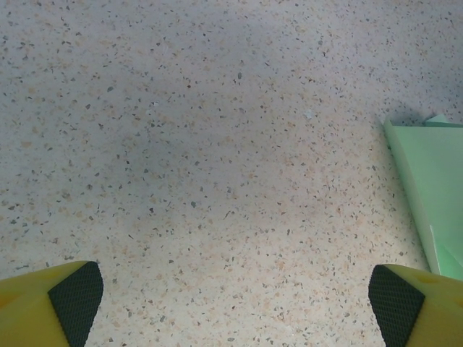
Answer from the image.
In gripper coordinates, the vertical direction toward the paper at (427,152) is down.
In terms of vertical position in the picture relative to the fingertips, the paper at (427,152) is further up.
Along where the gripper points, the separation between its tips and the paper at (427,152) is 17 centimetres.
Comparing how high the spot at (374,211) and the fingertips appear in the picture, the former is higher.
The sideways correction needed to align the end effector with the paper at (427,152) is 18 centimetres right.
